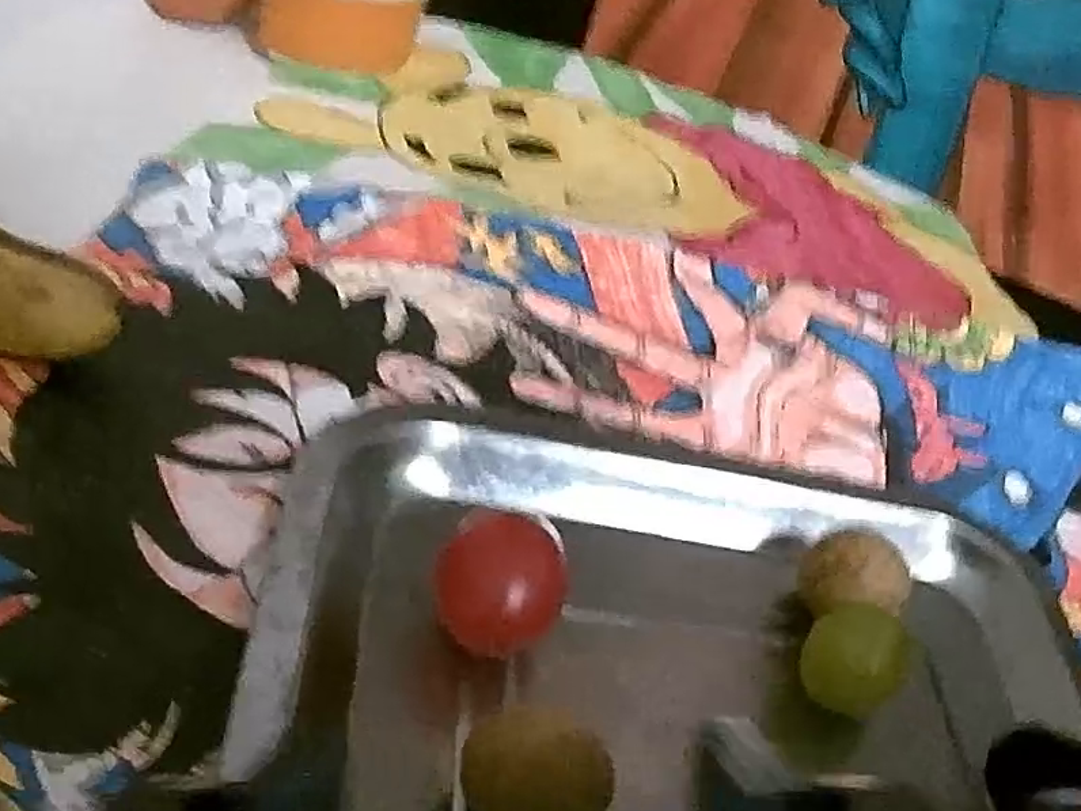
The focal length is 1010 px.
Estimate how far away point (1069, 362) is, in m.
0.340
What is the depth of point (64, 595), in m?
0.192
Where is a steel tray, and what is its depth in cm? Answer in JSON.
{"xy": [644, 465], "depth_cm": 25.6}
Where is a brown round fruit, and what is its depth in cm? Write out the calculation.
Pixel: (537, 780)
Edges: (460, 769), (613, 800)
Size in pixels = √((613 − 460)² + (800 − 769)²) = 156 px
Actual size ≈ 2.7 cm
Depth = focal length × actual size / size in pixels = 1010 × 2.7 / 156 = 17.5 cm
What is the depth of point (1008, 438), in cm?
31.8
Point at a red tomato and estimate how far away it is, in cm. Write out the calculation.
Pixel: (497, 595)
Edges: (500, 511), (500, 660)
Size in pixels = 660 − 511 = 149 px
Actual size ≈ 3.0 cm
Depth = focal length × actual size / size in pixels = 1010 × 3.0 / 149 = 20.3 cm
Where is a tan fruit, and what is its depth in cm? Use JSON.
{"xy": [852, 575], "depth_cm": 22.5}
